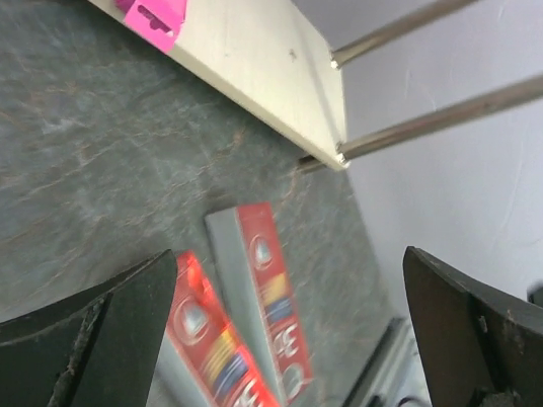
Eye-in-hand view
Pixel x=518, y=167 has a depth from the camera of 58.7cm.
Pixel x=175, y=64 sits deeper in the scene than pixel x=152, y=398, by 11.0cm.
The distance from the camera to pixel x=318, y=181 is 60.1cm.
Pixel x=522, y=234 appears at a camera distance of 60.8cm.
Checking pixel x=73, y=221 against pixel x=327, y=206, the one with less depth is pixel x=73, y=221.
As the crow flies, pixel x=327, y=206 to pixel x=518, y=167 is 29.9cm.
